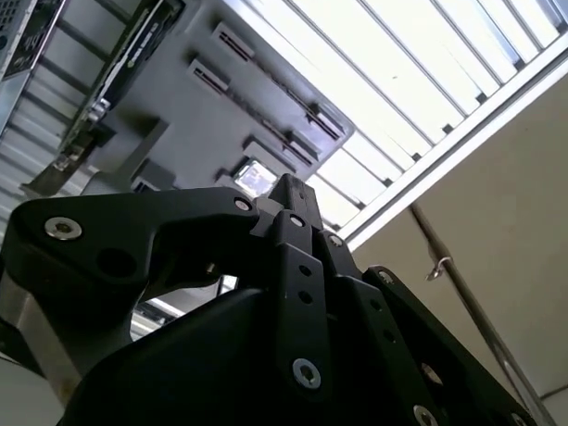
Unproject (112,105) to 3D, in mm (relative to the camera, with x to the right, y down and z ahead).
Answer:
(-130, -82, 273)

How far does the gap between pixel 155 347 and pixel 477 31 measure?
369mm

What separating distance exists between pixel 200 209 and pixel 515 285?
1889mm

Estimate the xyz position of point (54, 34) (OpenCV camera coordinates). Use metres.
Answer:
(-0.200, -0.155, 0.311)

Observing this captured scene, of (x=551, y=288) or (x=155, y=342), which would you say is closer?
(x=155, y=342)

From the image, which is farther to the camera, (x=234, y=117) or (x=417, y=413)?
(x=234, y=117)

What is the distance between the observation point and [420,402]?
67mm

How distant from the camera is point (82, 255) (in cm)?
6.9

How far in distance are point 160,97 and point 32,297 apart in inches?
11.85

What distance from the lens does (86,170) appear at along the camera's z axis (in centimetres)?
38.3

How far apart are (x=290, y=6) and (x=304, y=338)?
0.305m

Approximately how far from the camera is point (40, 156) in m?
0.372

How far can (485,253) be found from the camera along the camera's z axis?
1524 millimetres

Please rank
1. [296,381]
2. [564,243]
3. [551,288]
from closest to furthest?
[296,381]
[564,243]
[551,288]

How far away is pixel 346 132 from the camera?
360mm

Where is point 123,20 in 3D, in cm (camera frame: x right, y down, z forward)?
(-13.7, -16.5, 30.7)

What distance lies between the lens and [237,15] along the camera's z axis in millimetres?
305

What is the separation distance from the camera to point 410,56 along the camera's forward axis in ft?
1.079

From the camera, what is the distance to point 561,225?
4.756ft

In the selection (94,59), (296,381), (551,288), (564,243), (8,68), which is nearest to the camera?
(296,381)

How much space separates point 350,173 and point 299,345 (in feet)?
1.109

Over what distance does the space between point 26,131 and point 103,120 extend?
0.275ft

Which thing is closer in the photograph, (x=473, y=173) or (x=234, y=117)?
(x=234, y=117)
